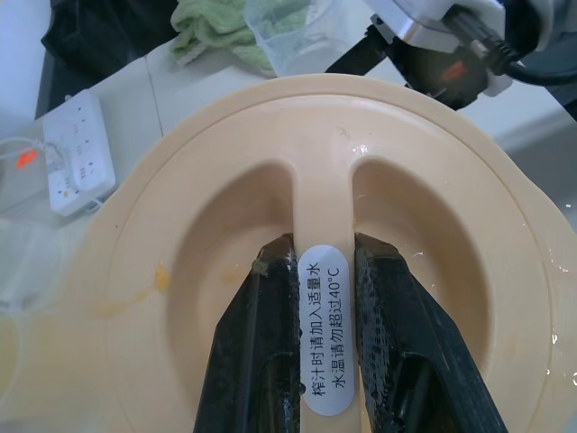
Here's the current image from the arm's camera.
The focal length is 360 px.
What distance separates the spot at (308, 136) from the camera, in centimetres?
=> Looks like 11 centimetres.
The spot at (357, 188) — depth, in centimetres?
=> Close to 11 centimetres.
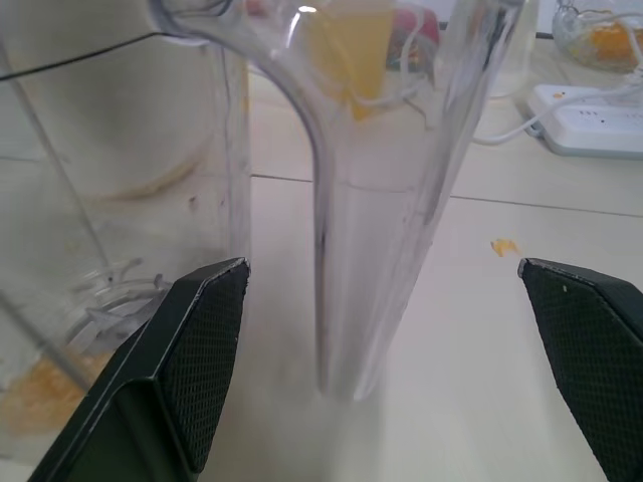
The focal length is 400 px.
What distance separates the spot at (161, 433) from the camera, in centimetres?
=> Looks like 6 centimetres.
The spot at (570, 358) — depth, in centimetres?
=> Close to 8 centimetres.
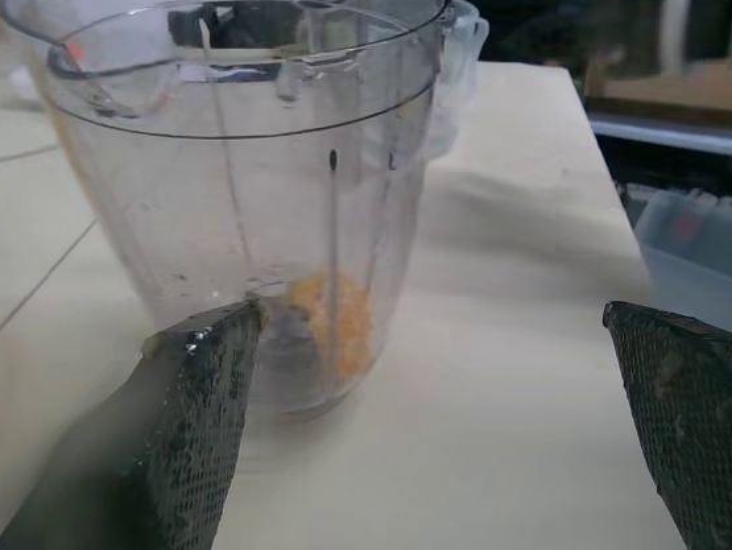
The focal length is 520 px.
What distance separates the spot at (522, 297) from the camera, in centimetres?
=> Looks like 32 centimetres.
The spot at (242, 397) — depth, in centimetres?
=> Close to 9 centimetres.
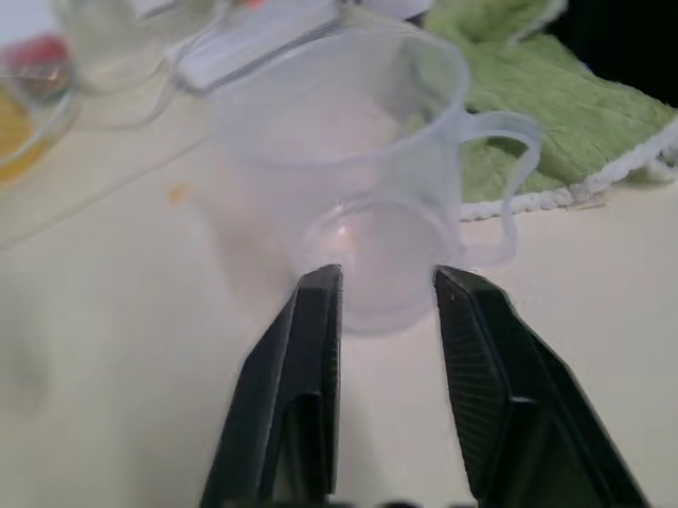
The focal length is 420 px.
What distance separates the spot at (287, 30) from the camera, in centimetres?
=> Looks like 43 centimetres.
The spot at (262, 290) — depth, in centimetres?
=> Close to 23 centimetres.
